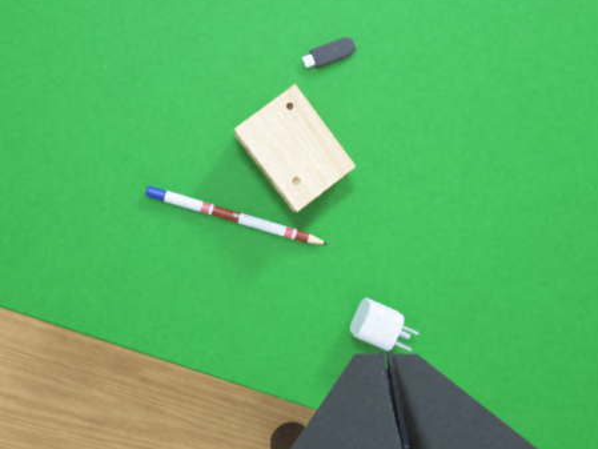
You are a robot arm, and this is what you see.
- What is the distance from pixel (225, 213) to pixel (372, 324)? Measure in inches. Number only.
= 5
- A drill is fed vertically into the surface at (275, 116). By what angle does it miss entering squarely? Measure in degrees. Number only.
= 0
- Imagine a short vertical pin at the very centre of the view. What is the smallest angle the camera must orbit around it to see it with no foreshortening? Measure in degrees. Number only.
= 84
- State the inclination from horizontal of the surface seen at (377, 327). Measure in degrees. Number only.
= 0
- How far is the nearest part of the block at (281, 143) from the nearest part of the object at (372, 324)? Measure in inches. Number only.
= 3
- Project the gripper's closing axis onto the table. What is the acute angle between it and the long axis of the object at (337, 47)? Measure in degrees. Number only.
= 22
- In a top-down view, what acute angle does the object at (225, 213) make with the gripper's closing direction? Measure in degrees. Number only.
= 17
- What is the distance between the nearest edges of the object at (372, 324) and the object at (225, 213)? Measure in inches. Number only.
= 2
